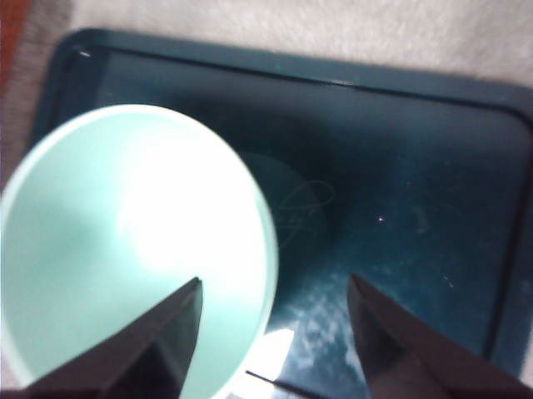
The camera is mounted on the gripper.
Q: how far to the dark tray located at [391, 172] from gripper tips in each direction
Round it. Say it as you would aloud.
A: right by two inches, then up by one inch, then forward by two inches
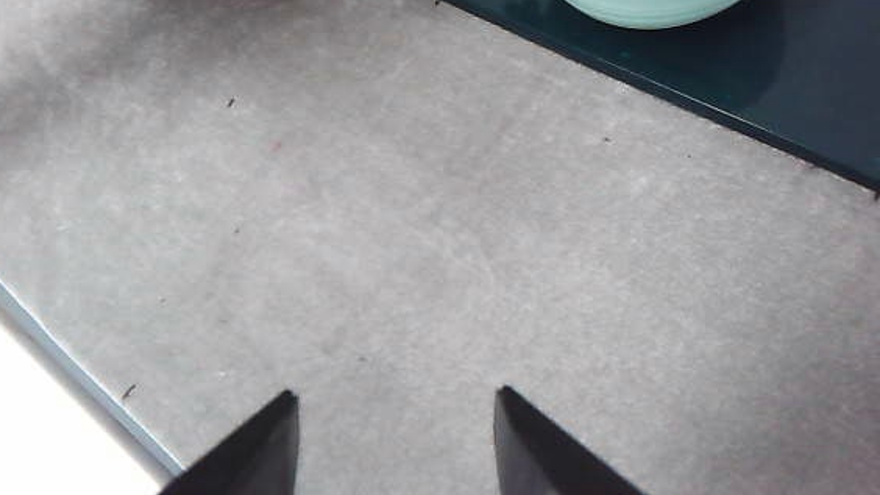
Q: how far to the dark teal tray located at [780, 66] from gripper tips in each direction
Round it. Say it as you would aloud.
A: right by six inches, then up by one inch, then forward by eight inches
